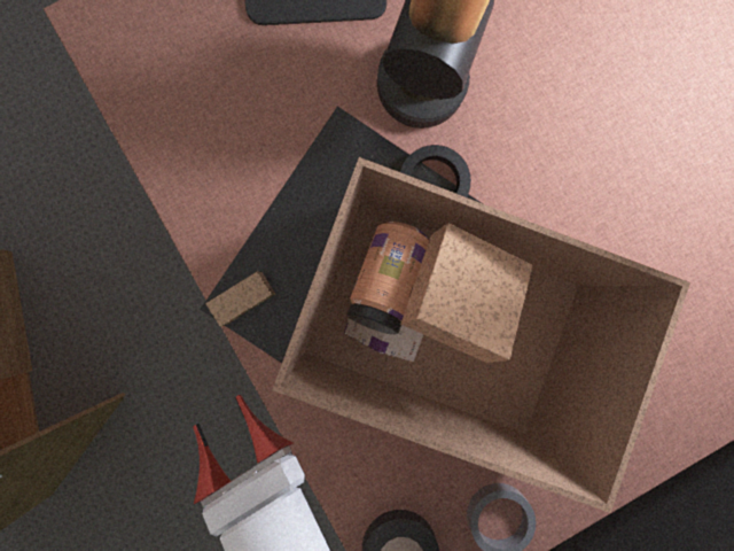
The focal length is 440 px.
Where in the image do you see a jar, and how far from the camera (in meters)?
(388, 277), 0.491 meters

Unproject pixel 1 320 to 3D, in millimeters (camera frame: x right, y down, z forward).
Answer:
(-1220, 151, 1455)

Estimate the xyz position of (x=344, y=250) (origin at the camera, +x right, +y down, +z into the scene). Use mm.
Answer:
(-35, -38, 674)

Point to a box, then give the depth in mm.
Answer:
(240,299), 638 mm

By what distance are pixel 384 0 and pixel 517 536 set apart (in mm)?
851

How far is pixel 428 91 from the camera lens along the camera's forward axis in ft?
1.885

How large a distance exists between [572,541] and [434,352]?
0.493 m

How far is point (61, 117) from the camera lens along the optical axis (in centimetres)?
157.2

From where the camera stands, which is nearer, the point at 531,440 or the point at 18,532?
the point at 531,440

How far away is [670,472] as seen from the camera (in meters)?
0.687

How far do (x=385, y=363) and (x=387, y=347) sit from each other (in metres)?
0.111

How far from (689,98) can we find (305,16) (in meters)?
0.624

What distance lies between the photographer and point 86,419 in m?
1.358

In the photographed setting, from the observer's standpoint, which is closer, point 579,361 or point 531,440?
point 579,361

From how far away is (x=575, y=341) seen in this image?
63.5 centimetres

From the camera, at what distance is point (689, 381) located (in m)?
0.690

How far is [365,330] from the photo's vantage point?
0.598 m

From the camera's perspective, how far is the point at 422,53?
19.46 inches

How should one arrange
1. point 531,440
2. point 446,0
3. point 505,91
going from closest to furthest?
point 446,0
point 531,440
point 505,91
